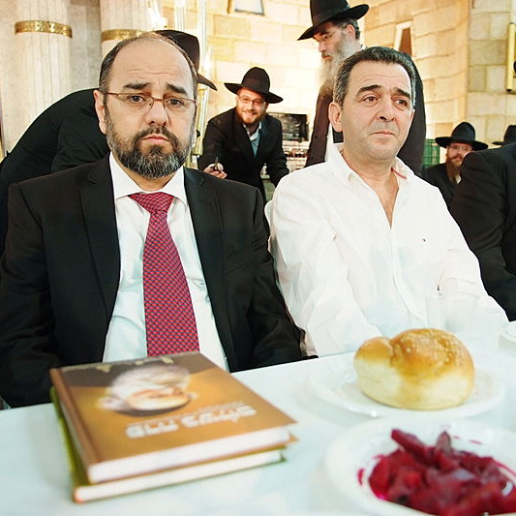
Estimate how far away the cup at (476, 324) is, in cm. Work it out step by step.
Endpoints: (445, 323), (507, 323)
Real size ≈ 10.7 cm
Apparent size = 507 - 445 = 62 px
Focal length ≈ 560 px
Depth = focal length * real size / apparent size = 560 * 10.7 / 62 = 96.6 cm
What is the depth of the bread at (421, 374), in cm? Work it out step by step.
Endpoints: (354, 370), (475, 370)
Real size ≈ 15.8 cm
Apparent size = 475 - 354 = 121 px
Depth = focal length * real size / apparent size = 560 * 15.8 / 121 = 73.1 cm
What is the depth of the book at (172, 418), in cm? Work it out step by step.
Endpoints: (79, 459), (293, 418)
Real size ≈ 23.9 cm
Apparent size = sqrt((293 - 79)^2 + (459 - 418)^2) = 218 px
Depth = focal length * real size / apparent size = 560 * 23.9 / 218 = 61.4 cm
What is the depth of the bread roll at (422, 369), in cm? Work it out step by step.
Endpoints: (353, 368), (475, 368)
Real size ≈ 15.8 cm
Apparent size = 475 - 353 = 122 px
Depth = focal length * real size / apparent size = 560 * 15.8 / 122 = 72.5 cm
